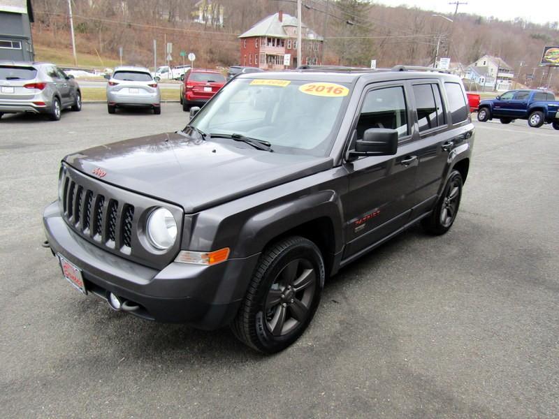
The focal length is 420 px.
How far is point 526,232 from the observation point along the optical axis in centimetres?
558

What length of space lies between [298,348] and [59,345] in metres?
1.62

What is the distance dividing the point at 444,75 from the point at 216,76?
14143 mm

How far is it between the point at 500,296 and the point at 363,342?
1.61 m

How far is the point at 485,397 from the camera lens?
2.54m

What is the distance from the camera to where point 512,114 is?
21891 millimetres

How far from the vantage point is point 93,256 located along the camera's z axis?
252 centimetres

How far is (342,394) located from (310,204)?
1.18 meters

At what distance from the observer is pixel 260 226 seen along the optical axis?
2.43m

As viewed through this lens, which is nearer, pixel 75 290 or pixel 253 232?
pixel 253 232

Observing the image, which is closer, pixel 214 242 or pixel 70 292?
pixel 214 242

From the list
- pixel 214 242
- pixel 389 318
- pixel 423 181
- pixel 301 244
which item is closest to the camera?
pixel 214 242

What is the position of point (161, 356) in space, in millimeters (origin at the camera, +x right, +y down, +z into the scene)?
(-776, 969, 2766)

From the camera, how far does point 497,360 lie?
114 inches

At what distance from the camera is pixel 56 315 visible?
3156 millimetres

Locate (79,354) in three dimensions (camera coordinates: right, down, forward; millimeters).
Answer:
(-1309, 948, 2744)

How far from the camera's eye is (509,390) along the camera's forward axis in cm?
261

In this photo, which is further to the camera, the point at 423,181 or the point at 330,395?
the point at 423,181

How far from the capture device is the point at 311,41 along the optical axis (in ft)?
223

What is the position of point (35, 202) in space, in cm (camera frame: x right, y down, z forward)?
(-322, -9, 553)

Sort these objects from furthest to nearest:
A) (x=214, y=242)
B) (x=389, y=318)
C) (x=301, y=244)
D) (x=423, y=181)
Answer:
1. (x=423, y=181)
2. (x=389, y=318)
3. (x=301, y=244)
4. (x=214, y=242)

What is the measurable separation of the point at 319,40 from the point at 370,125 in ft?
226

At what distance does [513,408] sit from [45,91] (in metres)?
12.8
